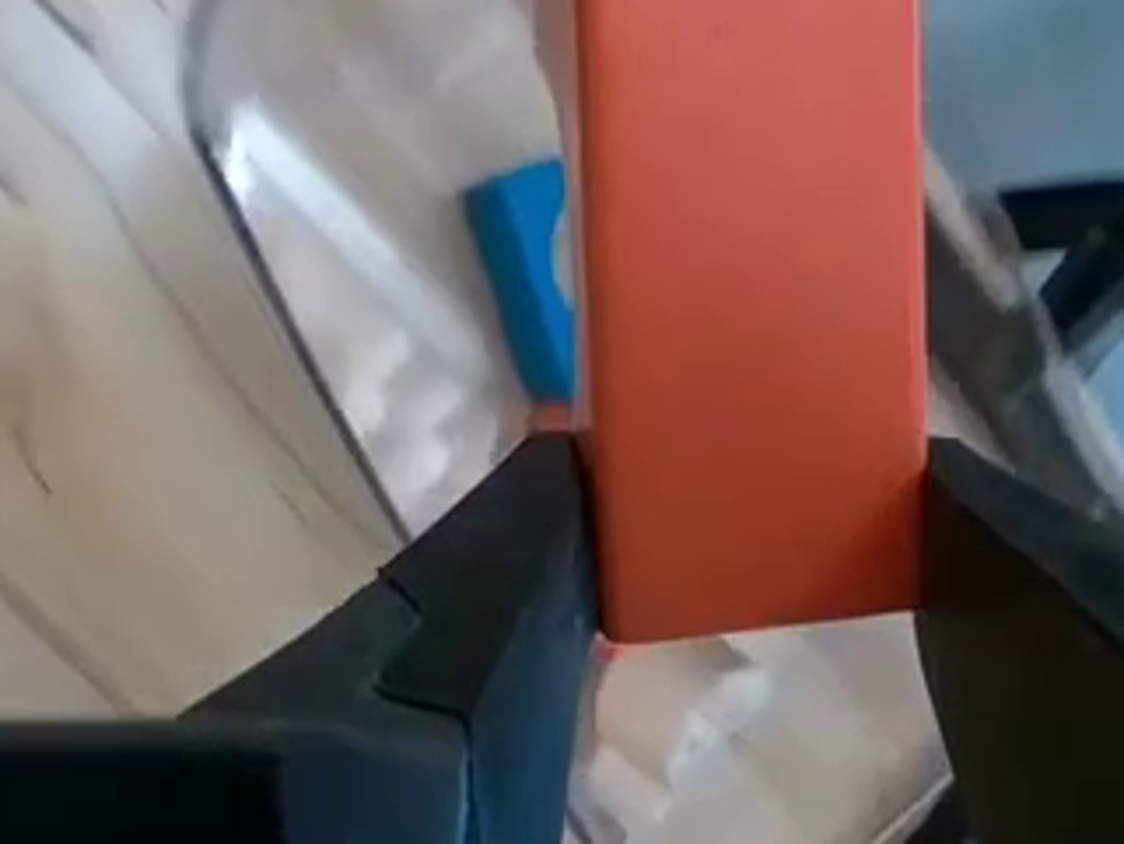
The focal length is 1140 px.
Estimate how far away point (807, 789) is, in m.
0.36
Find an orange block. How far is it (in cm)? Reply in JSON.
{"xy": [744, 40], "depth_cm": 9.1}
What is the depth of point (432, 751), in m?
0.06
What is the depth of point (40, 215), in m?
0.27
